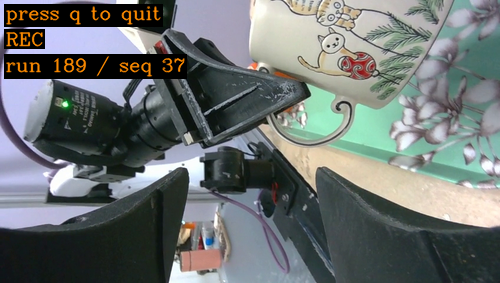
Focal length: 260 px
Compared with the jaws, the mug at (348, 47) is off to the right.
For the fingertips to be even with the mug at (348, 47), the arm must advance seven centimetres.
